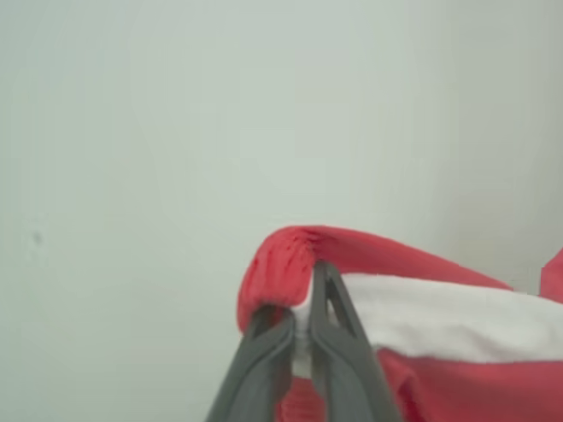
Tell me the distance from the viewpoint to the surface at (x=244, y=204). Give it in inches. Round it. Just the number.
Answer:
20
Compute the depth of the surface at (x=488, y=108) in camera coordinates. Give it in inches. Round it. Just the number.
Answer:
27
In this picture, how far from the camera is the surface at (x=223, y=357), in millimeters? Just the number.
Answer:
518
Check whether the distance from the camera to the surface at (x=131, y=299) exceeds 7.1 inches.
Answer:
Yep.
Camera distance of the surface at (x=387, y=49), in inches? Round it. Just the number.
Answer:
22
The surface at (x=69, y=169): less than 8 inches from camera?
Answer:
Nope.
